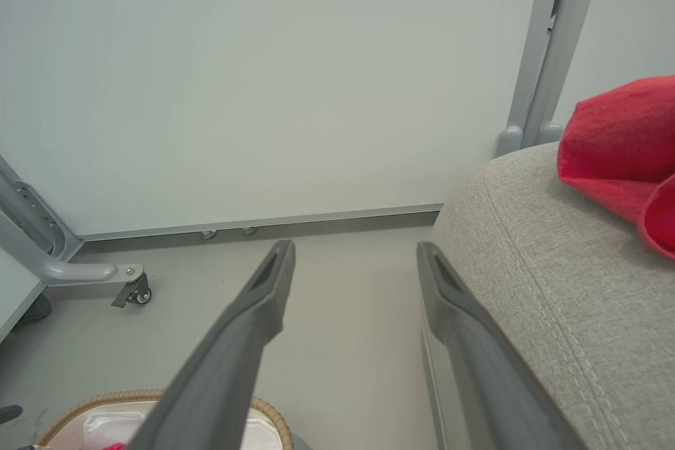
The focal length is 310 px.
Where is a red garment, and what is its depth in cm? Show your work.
Position in the image: (651, 150)
Opposite edges: (650, 78), (650, 245)
Apparent size = 245 - 78 = 167 px
Physical size ≈ 8.7 cm
Depth = focal length * physical size / apparent size = 310 * 8.7 / 167 = 16.1 cm
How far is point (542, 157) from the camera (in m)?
0.270
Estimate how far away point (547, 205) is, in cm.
22.3
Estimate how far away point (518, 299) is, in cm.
19.5
